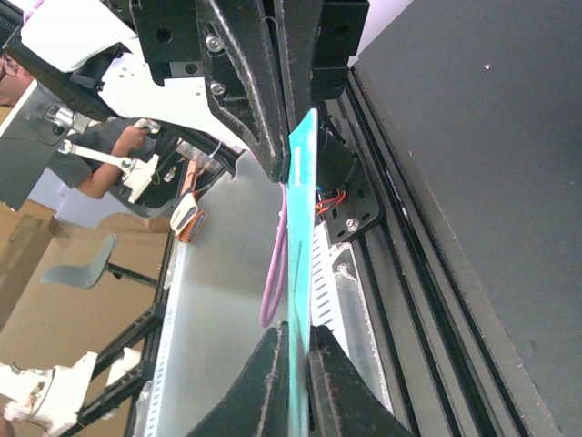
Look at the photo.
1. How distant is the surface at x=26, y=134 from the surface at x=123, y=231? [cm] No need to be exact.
roughly 260 cm
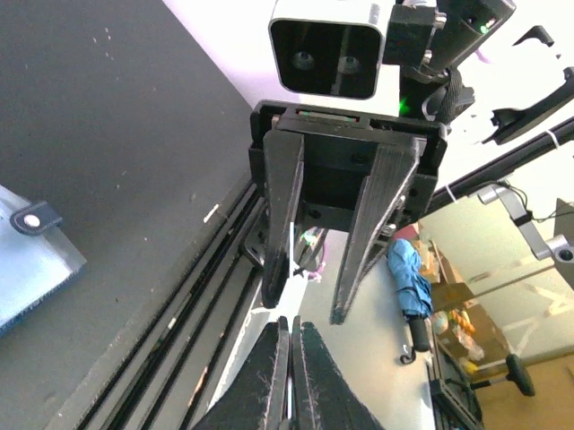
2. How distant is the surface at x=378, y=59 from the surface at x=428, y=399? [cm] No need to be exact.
roughly 71 cm
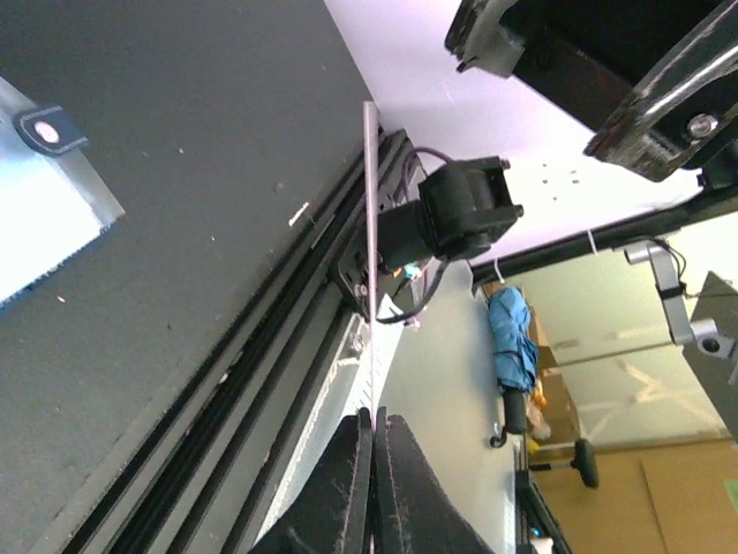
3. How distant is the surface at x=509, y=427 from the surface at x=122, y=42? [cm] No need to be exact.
roughly 71 cm
